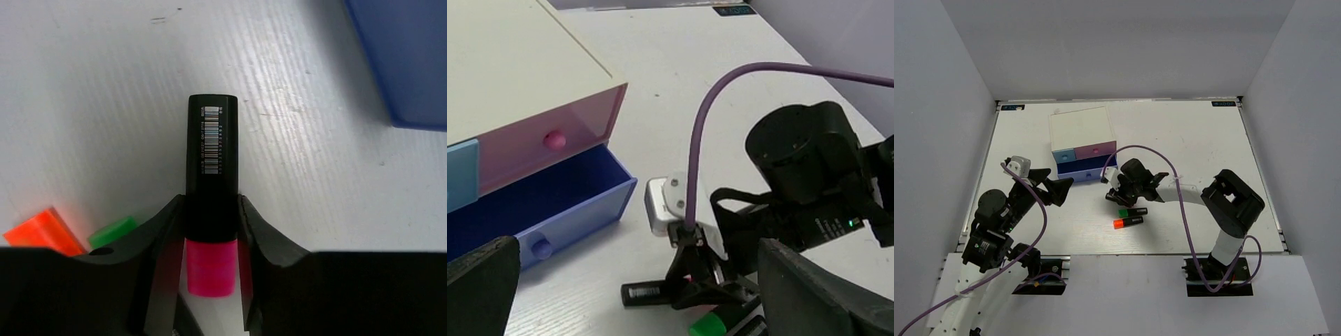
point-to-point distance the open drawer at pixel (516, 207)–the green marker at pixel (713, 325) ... 0.247 meters
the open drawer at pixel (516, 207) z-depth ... 0.471 meters
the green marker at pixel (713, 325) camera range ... 0.441 meters
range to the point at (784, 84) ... 0.815 meters
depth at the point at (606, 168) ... 0.479 meters
